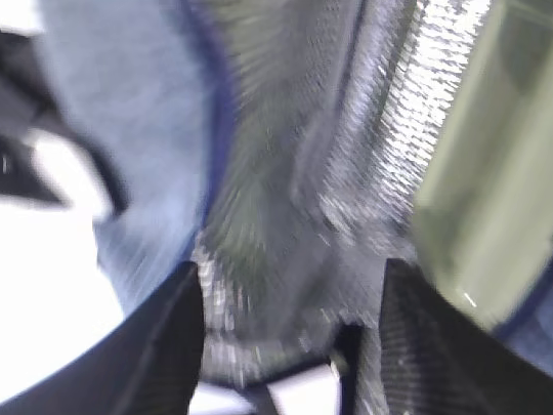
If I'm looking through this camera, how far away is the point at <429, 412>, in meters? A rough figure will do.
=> 0.08 m or so.
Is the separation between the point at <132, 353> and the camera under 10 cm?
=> Yes
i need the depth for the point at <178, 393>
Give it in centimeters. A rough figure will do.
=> I'd estimate 10 cm.
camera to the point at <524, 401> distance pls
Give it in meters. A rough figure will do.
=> The camera is 0.07 m from the point at <524, 401>.
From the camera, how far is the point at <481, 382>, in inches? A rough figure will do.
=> 3 in.
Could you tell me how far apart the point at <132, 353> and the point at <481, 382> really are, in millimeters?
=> Somewhere around 52 mm.
